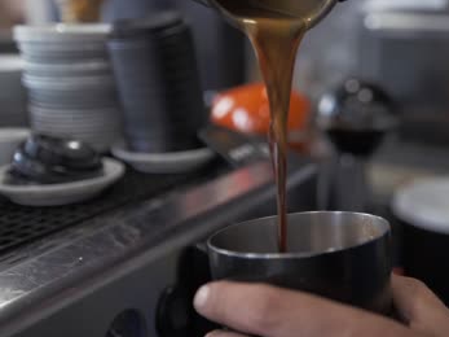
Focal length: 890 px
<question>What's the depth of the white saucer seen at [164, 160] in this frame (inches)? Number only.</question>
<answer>43.8</answer>
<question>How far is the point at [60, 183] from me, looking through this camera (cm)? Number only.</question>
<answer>100.1</answer>
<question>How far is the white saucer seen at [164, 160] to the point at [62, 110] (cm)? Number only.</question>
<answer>16.9</answer>
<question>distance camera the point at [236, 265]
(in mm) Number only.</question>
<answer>742</answer>
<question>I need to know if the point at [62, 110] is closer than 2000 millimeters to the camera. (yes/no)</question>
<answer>yes</answer>
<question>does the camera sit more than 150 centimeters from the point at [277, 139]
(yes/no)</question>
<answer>no</answer>
